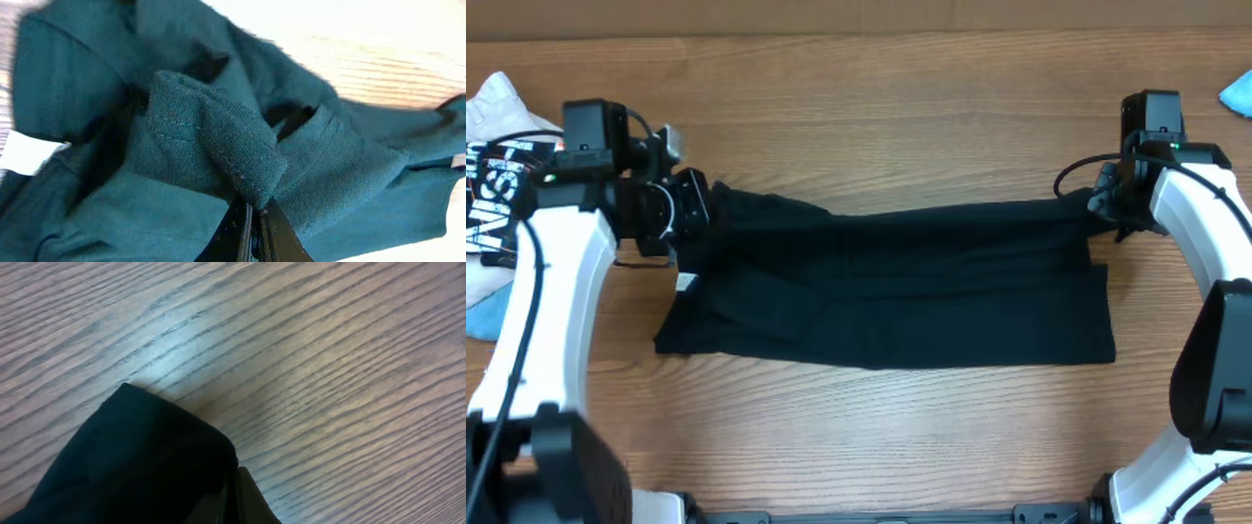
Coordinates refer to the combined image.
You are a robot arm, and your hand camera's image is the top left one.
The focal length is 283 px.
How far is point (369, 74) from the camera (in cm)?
34.6
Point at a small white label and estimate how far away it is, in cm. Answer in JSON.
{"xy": [26, 154], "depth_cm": 18.7}
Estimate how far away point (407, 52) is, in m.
0.377
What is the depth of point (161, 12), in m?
0.205
